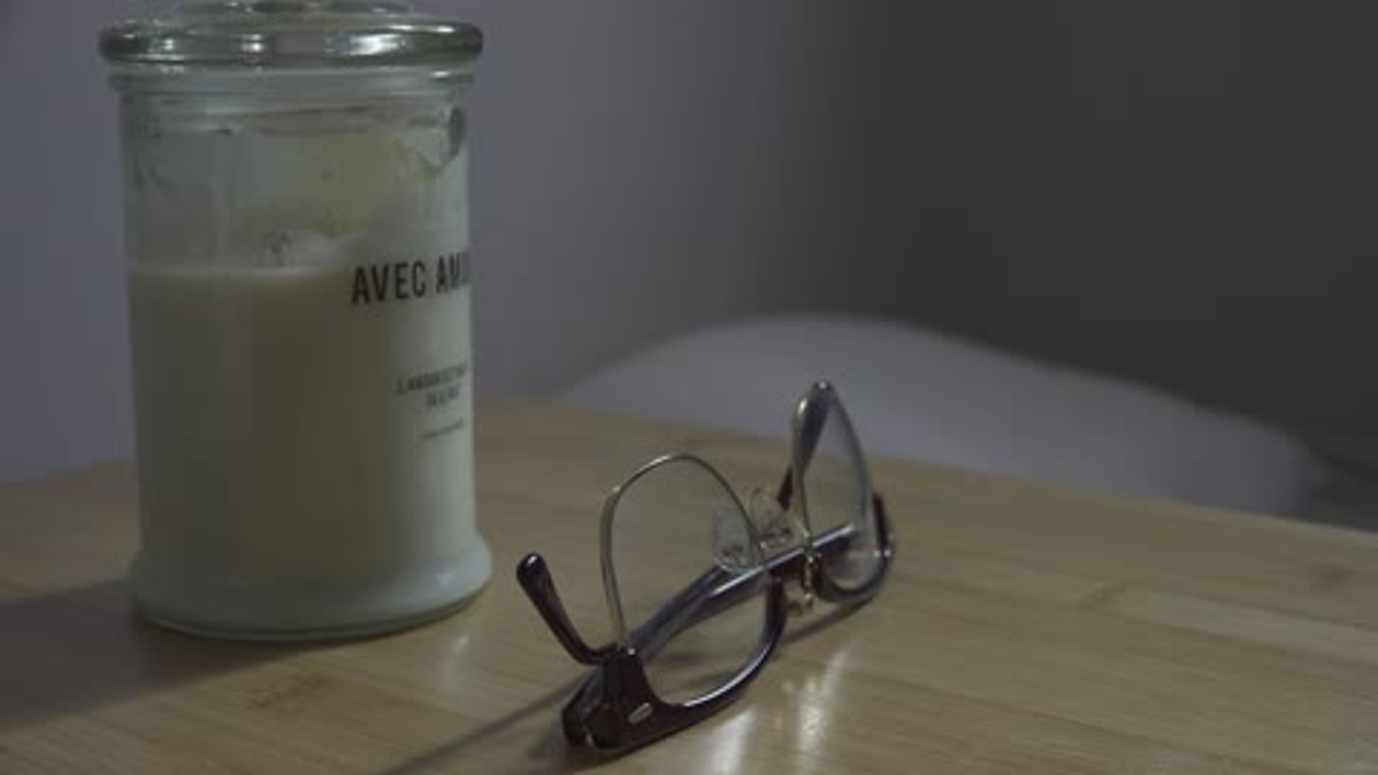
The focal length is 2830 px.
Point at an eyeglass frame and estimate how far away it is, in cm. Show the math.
Position in the image: (621, 664)
Opposite edges: (561, 719), (865, 457)
Span in the image = sqrt((865 - 561)^2 + (719 - 457)^2) = 401 px
True span ≈ 11.4 cm
Distance = focal length * true span / span in the image = 2830 * 11.4 / 401 = 80.5 cm
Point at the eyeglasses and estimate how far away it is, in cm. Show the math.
Position in the image: (716, 578)
Opposite edges: (564, 710), (862, 454)
Span in the image = sqrt((862 - 564)^2 + (710 - 454)^2) = 393 px
True span ≈ 12.6 cm
Distance = focal length * true span / span in the image = 2830 * 12.6 / 393 = 90.7 cm
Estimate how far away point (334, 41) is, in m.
0.860
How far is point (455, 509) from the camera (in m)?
0.911
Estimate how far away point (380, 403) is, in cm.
87.6
